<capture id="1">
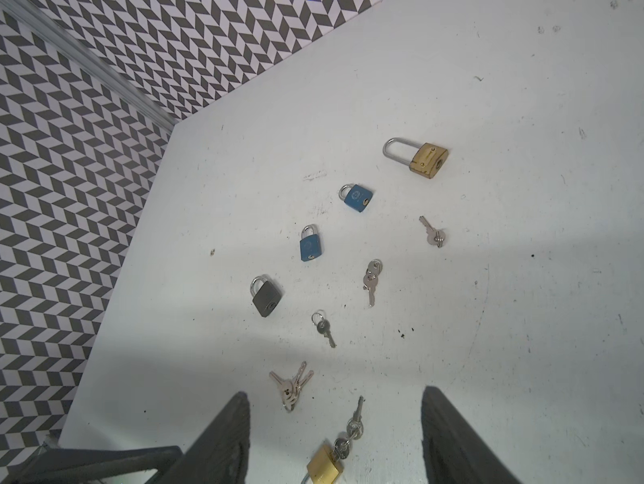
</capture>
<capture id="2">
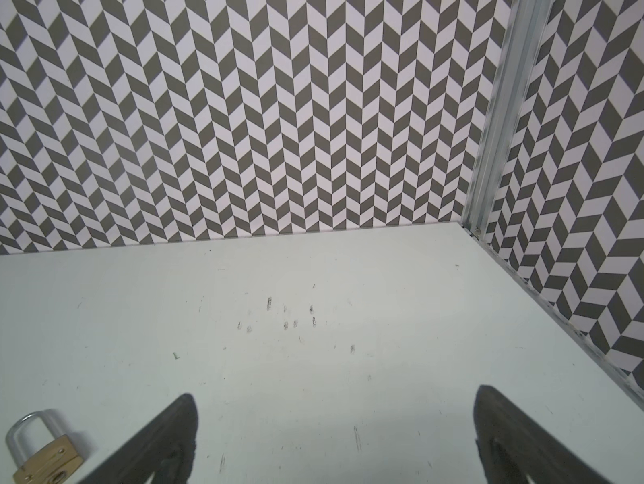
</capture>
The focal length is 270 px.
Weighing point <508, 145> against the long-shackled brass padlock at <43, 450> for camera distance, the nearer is the long-shackled brass padlock at <43, 450>.
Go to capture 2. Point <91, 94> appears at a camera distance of 388 mm.
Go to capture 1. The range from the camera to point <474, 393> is 189 mm.
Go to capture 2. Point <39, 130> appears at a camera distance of 405 mm.
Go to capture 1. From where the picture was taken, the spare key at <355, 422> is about 225 mm away.
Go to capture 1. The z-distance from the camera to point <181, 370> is 372 mm.
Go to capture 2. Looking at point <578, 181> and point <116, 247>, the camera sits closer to point <578, 181>.
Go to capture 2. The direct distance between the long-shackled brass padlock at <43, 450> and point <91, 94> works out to 399 mm.
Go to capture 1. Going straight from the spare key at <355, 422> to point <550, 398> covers 143 mm.
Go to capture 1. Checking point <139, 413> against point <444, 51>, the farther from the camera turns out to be point <139, 413>.
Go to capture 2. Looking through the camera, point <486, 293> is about 307 mm away.
